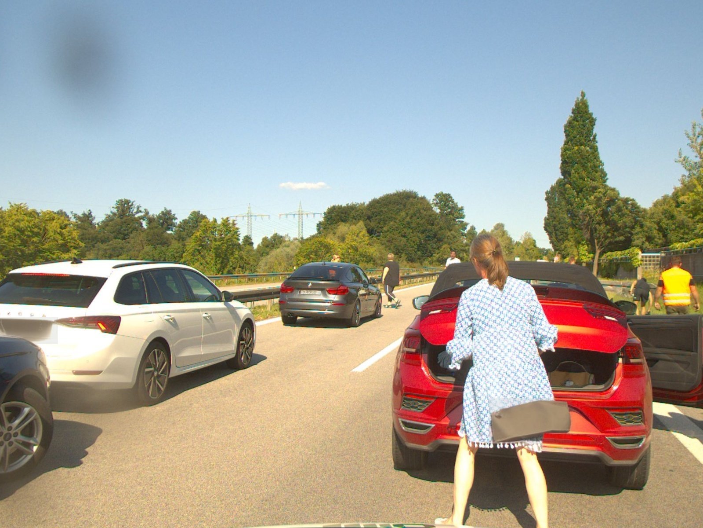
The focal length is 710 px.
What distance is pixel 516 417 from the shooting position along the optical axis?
3.84 meters

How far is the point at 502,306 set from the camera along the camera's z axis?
13.0 feet

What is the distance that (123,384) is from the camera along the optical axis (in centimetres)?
691

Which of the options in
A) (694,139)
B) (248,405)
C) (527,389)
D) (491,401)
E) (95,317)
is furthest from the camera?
(694,139)

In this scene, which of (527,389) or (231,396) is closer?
(527,389)

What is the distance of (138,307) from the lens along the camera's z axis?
7.28 metres

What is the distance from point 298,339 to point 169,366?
6.24m

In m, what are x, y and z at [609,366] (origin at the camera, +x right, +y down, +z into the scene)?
(1.73, 0.66, 4.80)

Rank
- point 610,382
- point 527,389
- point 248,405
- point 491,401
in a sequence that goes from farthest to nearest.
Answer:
point 248,405
point 610,382
point 491,401
point 527,389

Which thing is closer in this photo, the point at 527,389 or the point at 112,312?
the point at 527,389

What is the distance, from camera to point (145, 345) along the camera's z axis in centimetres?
713

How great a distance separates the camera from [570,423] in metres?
3.88

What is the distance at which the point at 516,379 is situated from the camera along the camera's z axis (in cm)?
387

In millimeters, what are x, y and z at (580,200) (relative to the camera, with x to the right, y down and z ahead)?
(18872, -4966, 58788)

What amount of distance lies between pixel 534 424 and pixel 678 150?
1549 inches

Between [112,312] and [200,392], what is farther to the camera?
[200,392]

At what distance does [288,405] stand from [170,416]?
1.28 meters

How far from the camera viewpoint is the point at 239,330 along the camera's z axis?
9.68 m

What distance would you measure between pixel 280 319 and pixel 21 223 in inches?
1199

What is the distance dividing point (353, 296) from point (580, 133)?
49.0m

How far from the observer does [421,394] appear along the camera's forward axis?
4.75m

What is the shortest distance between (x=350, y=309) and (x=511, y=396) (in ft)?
40.3

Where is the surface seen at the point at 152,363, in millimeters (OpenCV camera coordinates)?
(-2106, 1005, 7471)
